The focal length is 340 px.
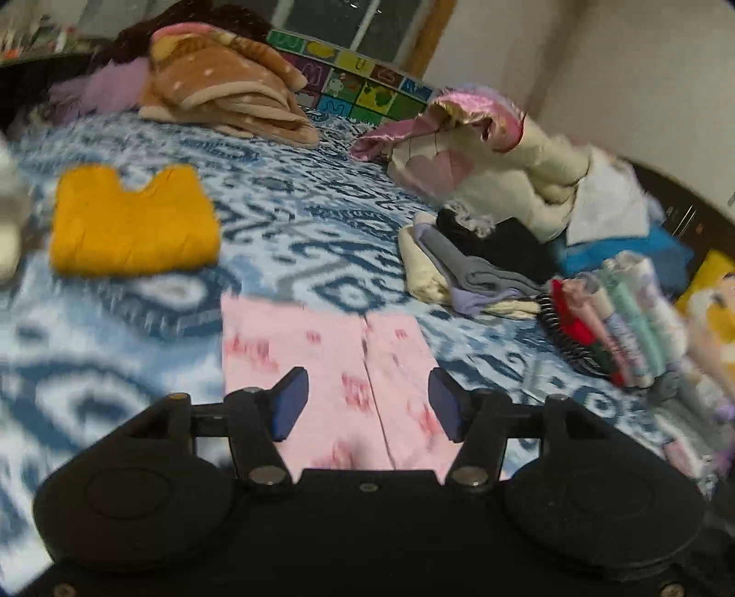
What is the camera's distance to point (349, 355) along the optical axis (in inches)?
12.41

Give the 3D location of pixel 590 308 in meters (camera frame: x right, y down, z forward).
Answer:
(0.357, 0.020, 0.469)

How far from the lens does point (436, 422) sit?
28.0 cm

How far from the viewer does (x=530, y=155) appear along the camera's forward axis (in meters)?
0.752

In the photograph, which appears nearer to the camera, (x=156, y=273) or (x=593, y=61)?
(x=156, y=273)

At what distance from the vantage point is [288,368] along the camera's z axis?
272mm

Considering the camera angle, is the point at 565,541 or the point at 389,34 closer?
the point at 565,541

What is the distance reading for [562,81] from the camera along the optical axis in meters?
1.455

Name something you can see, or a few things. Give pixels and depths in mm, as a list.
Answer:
- wall [597, 69]: 1213 mm
- blue-and-white bedspread [294, 230]: 491 mm
- brown dotted blanket [221, 87]: 726 mm
- pink patterned garment [331, 363]: 297 mm
- folded yellow garment [133, 225]: 280 mm

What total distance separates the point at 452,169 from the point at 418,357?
0.695 m

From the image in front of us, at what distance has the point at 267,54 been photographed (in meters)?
0.845

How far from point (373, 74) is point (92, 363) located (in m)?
1.661

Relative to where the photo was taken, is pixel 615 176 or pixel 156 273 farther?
pixel 615 176

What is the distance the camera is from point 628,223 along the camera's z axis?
0.819m

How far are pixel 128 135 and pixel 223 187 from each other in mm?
377

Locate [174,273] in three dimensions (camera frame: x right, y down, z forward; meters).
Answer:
(-0.198, -0.022, 0.307)

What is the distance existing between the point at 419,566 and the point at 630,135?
1773mm

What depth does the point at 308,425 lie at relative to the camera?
0.234 meters
